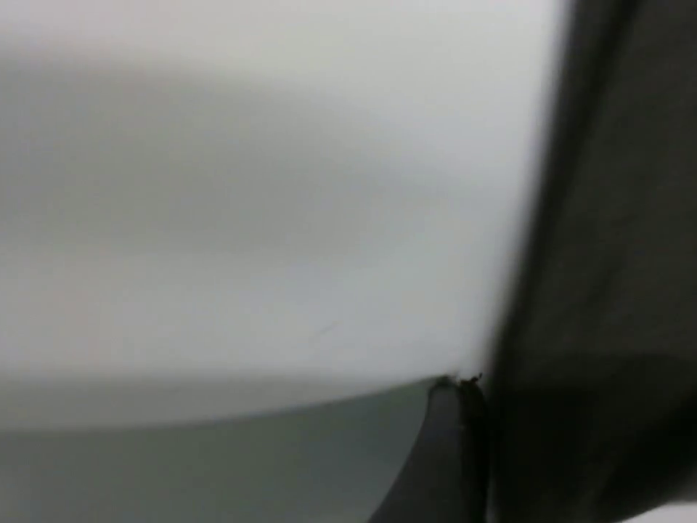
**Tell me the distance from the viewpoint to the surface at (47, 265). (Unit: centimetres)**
10.3 cm, roughly.

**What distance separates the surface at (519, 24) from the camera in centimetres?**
Roughly 11.6 cm from the viewpoint.

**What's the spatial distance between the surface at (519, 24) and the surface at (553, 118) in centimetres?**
About 1.9 cm, straight-line.

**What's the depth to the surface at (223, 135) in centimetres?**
The camera is 10.6 cm from the surface at (223, 135).

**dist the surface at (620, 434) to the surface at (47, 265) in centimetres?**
I'd say 12.9 cm.

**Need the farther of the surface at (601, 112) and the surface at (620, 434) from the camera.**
Looks like the surface at (620, 434).

